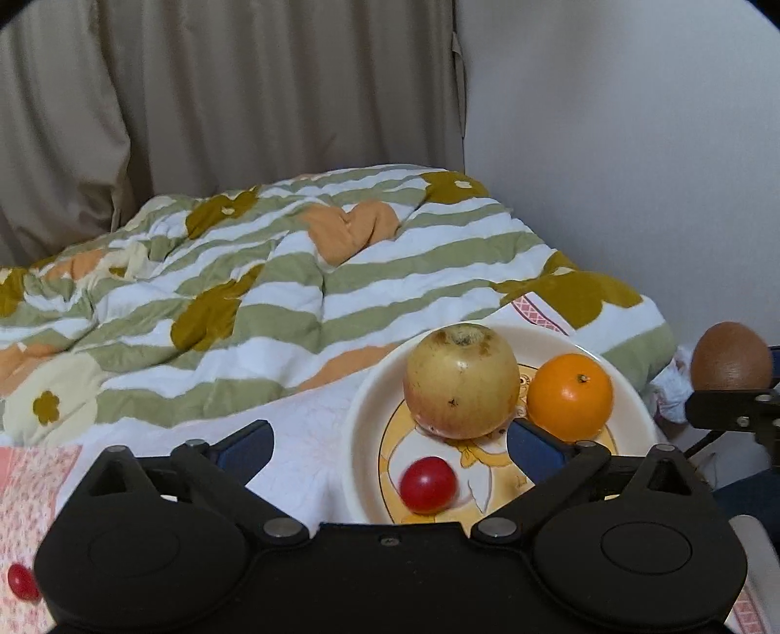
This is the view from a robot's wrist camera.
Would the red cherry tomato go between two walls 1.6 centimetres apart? no
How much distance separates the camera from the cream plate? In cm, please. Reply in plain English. Around 21.6 centimetres.
